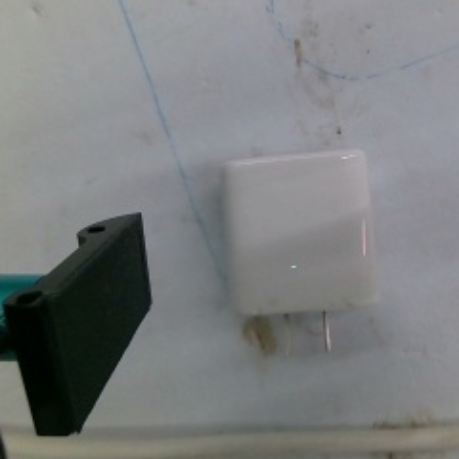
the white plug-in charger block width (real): 4cm
